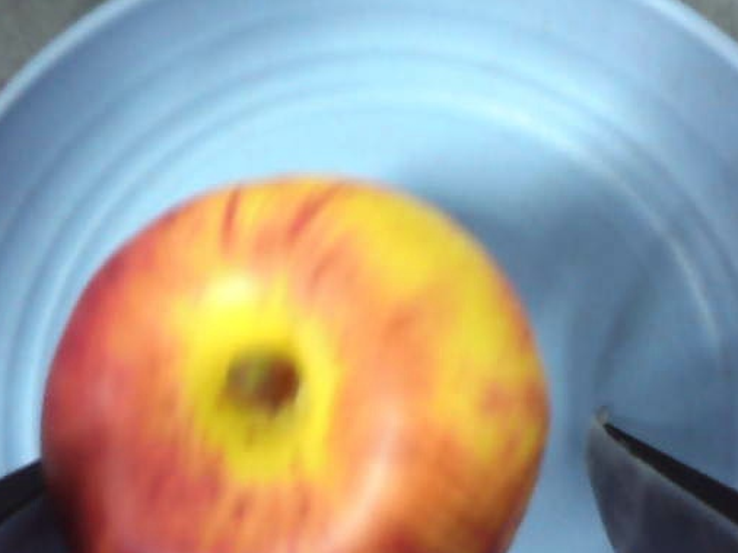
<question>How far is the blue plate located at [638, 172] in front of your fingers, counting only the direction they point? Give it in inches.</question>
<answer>1.0 inches along the approach axis.</answer>
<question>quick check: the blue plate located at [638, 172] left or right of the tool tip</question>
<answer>Right for the blue plate located at [638, 172].</answer>
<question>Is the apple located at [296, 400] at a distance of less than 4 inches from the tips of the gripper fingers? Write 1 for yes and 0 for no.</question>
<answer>1</answer>
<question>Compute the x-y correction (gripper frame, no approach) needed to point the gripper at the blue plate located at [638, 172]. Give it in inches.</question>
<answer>It's 2.2 inches right and 1.9 inches up.</answer>
